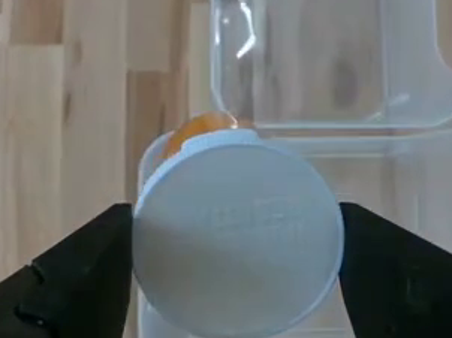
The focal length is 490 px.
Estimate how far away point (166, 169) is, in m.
0.097
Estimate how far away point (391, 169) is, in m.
0.337
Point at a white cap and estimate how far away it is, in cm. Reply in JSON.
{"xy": [240, 228], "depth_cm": 9.9}
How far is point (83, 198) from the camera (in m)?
0.331
